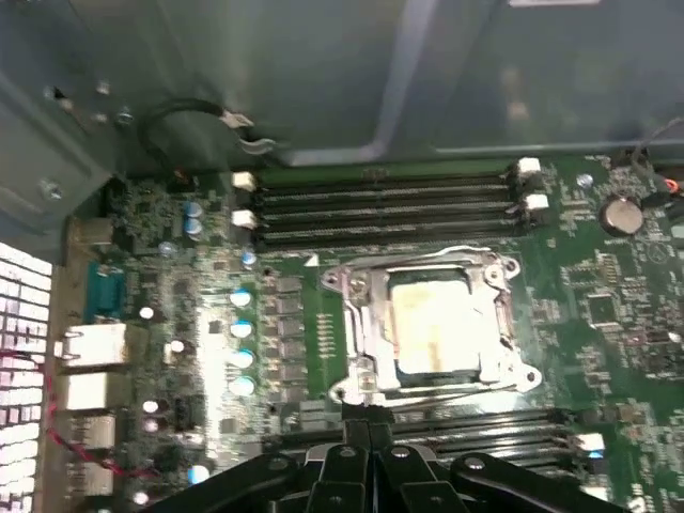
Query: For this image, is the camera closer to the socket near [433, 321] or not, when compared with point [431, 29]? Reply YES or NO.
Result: NO
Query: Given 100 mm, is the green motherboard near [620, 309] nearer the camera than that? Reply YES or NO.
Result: NO
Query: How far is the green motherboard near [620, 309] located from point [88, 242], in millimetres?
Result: 266 mm
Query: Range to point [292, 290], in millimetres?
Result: 209 mm
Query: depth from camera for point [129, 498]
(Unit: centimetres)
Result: 18.2 cm
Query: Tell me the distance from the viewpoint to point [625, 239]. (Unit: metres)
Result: 0.231 m
